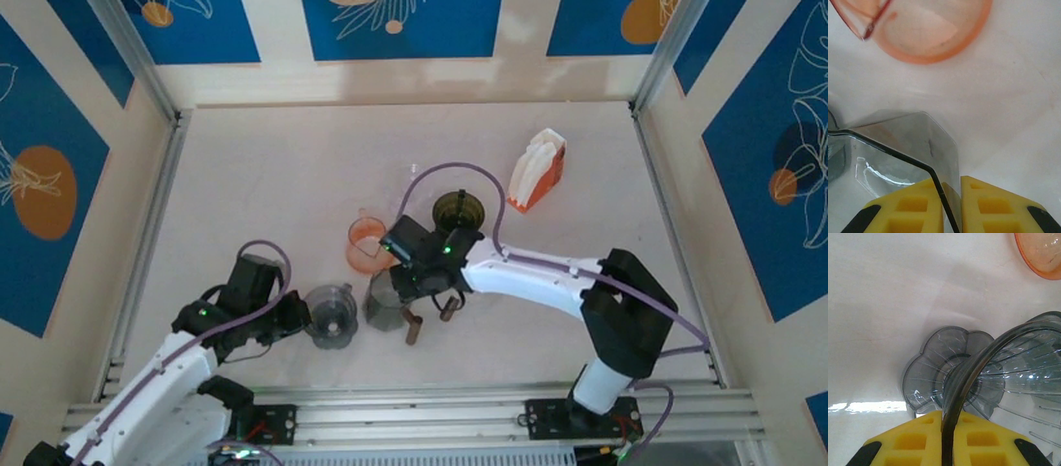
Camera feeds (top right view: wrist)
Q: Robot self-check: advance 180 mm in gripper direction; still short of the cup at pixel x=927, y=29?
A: No.
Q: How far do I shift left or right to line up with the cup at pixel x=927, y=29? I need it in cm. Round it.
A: Left 2 cm.
